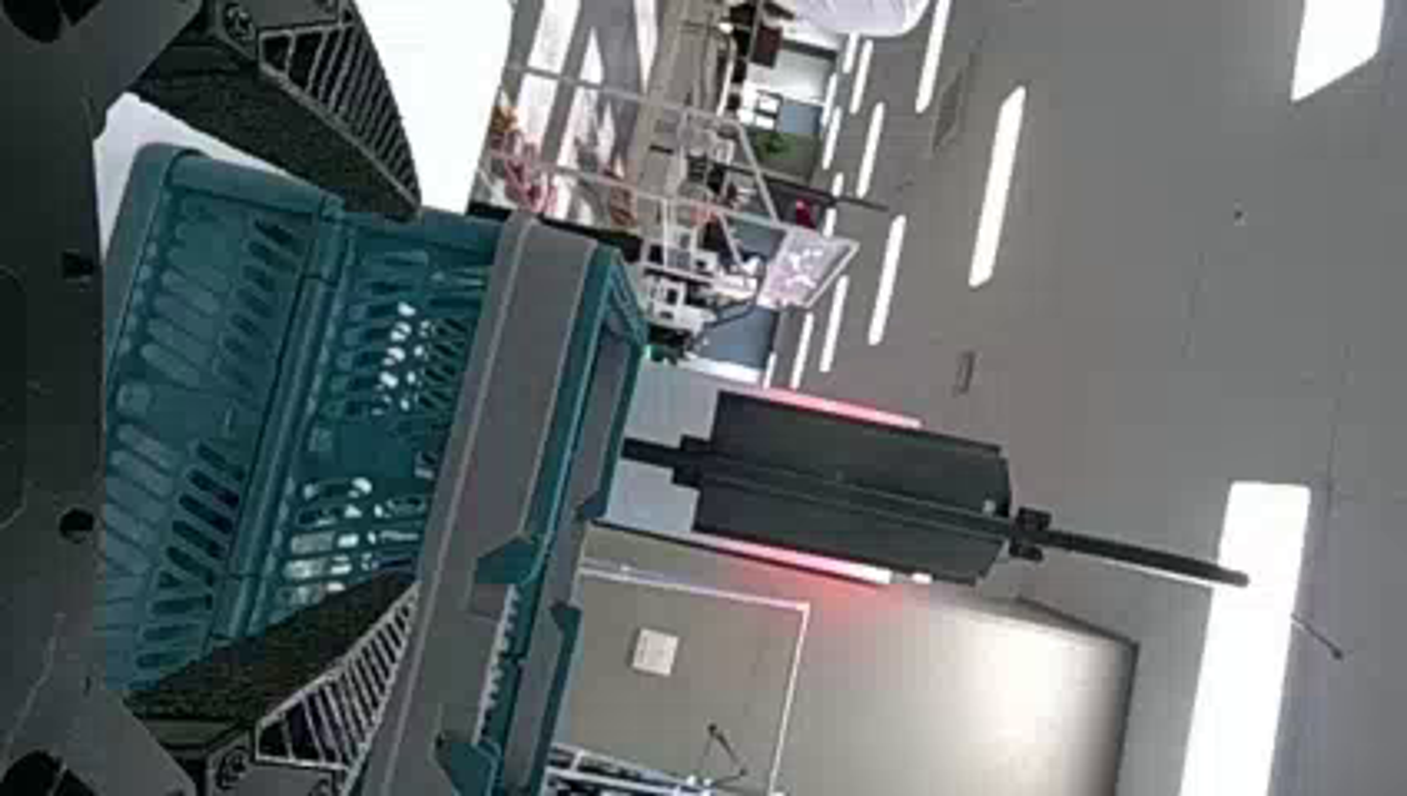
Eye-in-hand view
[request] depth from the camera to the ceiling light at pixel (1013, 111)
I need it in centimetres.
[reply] ~466.6 cm
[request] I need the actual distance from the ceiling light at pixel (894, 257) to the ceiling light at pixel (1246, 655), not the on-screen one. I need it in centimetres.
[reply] ~479.3 cm
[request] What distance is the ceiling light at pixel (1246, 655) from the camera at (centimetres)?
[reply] ~187.8 cm
